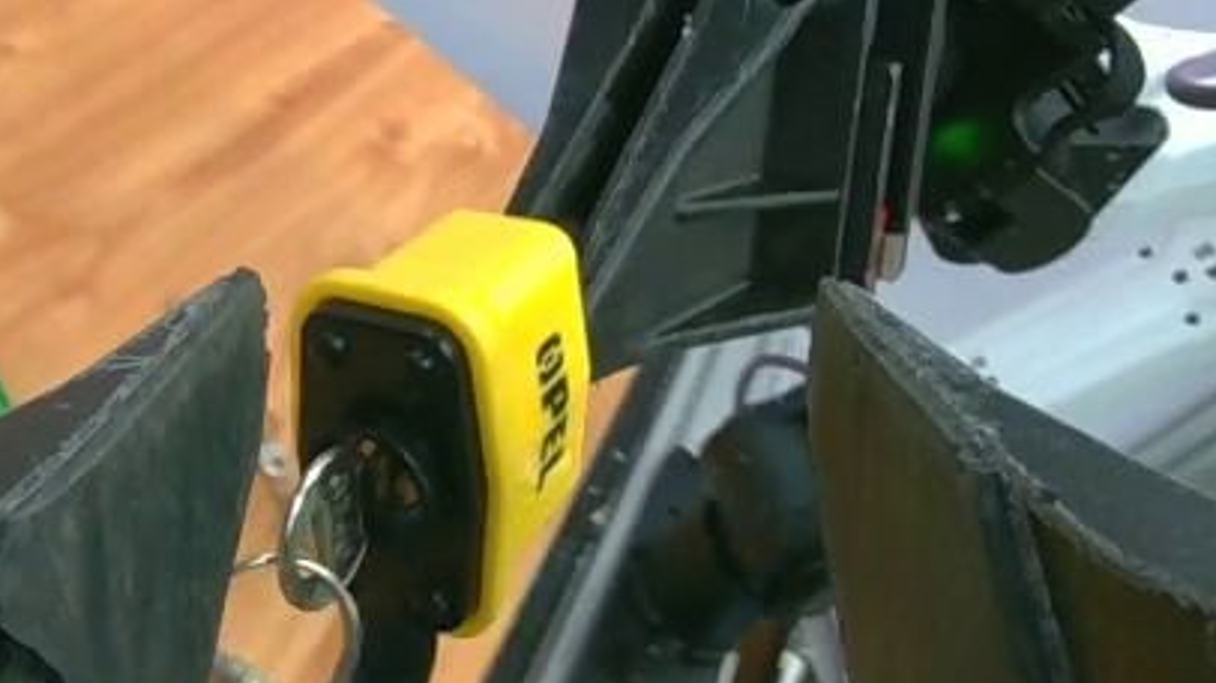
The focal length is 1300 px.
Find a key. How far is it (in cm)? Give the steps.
Location: (324, 507)
Opposite edges: (311, 612), (340, 450)
Apparent size = √((340 − 311)² + (612 − 450)²) = 165 px
True size ≈ 2.0 cm
Depth = focal length × true size / apparent size = 1300 × 2.0 / 165 = 15.8 cm
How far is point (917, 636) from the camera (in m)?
0.10
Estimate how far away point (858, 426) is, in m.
0.12
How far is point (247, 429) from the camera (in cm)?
13.6
